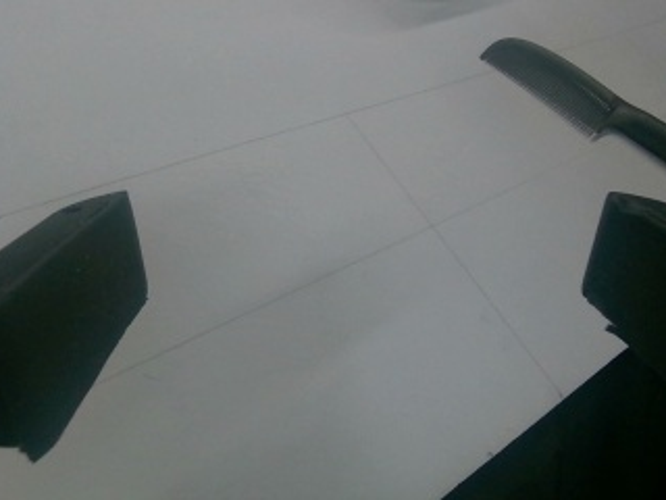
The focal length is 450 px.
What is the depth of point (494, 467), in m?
0.19
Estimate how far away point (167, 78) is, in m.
0.27
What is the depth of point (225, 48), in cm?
29.5
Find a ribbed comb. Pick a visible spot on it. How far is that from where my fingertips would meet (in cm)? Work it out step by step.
Where the fingertips would meet: at (355, 230), depth ≈ 10.8 cm
Ribbed comb: at (579, 98), depth ≈ 33.7 cm
Forward = object depth - fingertip depth = 33.7 - 10.8 = 22.9 cm
Right of the fingertips ≈ 17.9 cm
Down from the fingertips ≈ -10.9 cm
Total distance = √(forward² + right² + down²) = √(22.9² + 17.9² + (-10.9)²) = 31.0 cm
